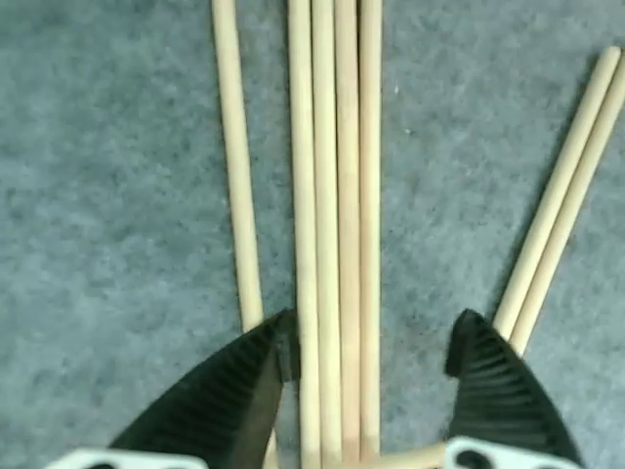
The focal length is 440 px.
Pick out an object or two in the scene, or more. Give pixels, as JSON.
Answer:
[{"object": "single stick", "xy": [235, 166]}]

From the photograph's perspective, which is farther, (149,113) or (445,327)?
(445,327)

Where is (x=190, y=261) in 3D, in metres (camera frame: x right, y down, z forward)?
(-0.036, 0.007, 0.119)

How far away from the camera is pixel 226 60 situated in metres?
0.109

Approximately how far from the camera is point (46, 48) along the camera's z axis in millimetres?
104

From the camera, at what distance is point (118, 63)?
0.355ft

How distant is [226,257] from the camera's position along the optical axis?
120 millimetres

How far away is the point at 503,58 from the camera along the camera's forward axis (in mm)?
126

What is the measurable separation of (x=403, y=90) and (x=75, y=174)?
88 mm

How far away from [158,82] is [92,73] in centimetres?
1.5

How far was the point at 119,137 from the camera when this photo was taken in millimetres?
111

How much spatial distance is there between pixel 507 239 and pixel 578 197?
0.96 inches

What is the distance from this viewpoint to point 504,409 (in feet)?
0.287

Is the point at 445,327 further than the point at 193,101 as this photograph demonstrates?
Yes

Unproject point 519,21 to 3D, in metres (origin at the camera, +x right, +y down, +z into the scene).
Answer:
(0.055, -0.061, 0.126)

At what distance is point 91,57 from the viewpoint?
0.107 m

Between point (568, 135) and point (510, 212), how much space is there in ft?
0.094
